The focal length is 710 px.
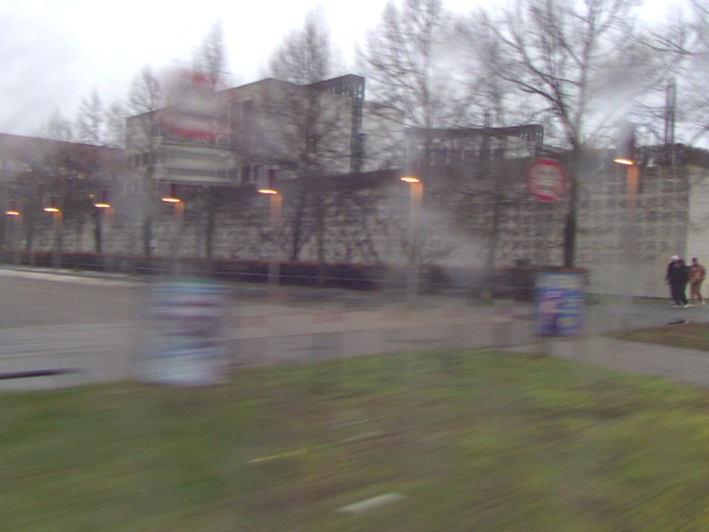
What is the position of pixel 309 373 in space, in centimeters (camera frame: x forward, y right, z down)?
(772, -50, 114)

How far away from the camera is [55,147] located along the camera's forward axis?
161ft

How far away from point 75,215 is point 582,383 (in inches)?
1612

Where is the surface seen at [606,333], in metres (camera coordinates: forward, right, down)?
(14.06, 4.81, 1.26)

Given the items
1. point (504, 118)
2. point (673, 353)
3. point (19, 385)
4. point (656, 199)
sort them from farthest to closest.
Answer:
point (656, 199) > point (504, 118) > point (673, 353) > point (19, 385)

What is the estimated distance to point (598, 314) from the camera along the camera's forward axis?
18.8 meters

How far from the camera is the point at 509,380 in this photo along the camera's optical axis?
27.0 feet

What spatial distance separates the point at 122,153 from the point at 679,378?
1596 inches

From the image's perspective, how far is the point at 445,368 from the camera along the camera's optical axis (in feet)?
29.1

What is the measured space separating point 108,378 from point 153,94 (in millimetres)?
2909

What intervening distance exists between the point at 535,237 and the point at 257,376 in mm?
29535

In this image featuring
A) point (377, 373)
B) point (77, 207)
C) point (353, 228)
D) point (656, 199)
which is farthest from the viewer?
point (77, 207)

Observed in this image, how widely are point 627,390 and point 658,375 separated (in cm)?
140

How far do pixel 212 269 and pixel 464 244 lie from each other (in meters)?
13.8

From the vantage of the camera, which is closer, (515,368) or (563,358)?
(515,368)

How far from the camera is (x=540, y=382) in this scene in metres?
8.12

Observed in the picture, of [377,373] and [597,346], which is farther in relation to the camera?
[597,346]

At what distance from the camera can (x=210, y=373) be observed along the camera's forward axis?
25.0 feet

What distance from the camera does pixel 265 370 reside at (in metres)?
7.96

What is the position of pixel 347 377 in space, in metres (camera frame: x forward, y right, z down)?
(7.98, -0.09, 1.20)

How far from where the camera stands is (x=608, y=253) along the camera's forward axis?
108ft

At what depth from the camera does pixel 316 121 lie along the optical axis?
86.2 feet
